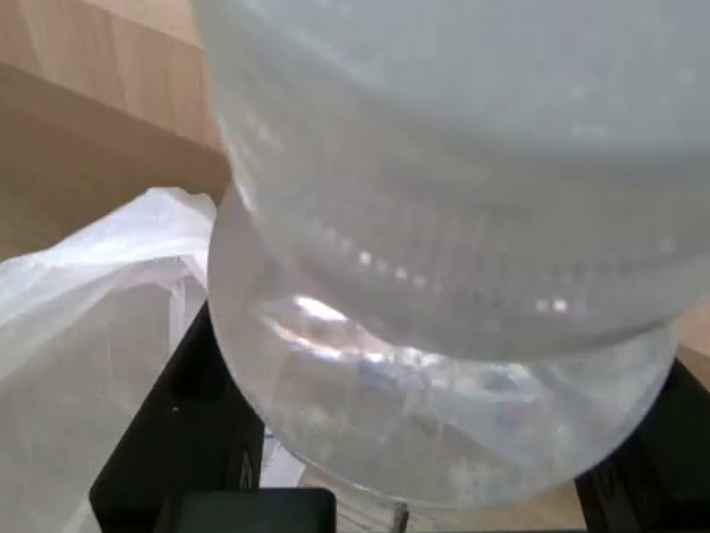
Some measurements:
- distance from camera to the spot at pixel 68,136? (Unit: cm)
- Approx. 52.9 centimeters.
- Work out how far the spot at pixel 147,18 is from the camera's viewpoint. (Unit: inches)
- Approx. 18.4 inches.
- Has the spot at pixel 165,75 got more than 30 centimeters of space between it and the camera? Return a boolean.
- True
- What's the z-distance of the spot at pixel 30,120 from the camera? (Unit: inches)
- Approx. 20.9 inches.
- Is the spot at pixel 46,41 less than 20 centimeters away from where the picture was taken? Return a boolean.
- False
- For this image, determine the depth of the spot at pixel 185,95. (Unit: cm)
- Approx. 52.3 centimeters.
